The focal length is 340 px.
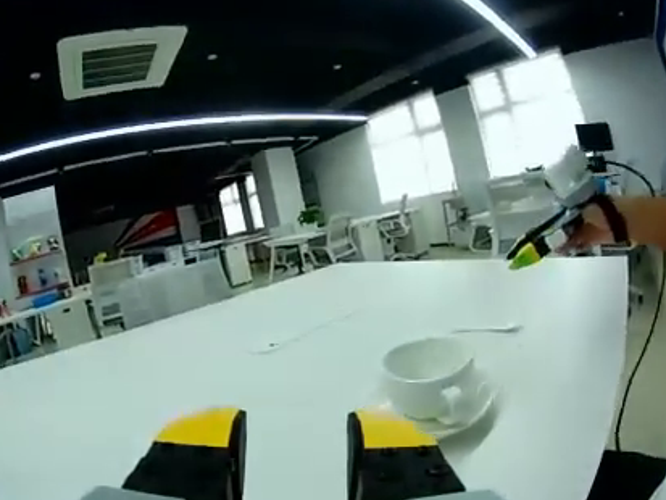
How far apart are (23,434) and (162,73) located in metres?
2.81

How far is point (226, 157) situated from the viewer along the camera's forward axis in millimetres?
5550

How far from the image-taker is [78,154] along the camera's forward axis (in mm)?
3590

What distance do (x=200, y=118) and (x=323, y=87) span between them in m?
1.62

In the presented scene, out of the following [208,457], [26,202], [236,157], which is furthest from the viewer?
[236,157]

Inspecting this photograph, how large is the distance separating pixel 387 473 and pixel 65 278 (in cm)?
413.6

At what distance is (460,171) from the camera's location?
4.87 metres

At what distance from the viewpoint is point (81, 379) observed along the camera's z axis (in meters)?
0.56

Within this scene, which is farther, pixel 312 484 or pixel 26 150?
pixel 26 150

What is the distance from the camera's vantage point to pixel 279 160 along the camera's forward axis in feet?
18.69

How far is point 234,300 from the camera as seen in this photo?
113.1 centimetres

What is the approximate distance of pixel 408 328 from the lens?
60.9cm

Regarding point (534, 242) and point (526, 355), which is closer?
point (526, 355)

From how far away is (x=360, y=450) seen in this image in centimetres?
8.7

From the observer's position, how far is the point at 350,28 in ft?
8.93

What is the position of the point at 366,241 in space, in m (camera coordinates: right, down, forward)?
(0.458, -0.117, 4.574)

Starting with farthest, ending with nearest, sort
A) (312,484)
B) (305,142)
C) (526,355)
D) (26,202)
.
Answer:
(305,142)
(26,202)
(526,355)
(312,484)

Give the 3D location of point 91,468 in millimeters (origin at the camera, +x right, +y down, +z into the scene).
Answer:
(-285, 270, 272)

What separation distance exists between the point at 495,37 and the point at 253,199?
175.34 inches

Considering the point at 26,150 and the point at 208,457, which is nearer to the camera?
the point at 208,457

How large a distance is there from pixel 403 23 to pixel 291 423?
3.52 m

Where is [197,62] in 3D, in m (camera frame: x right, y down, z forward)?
(-1.170, -1.729, 2.575)

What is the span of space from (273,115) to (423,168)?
2534mm
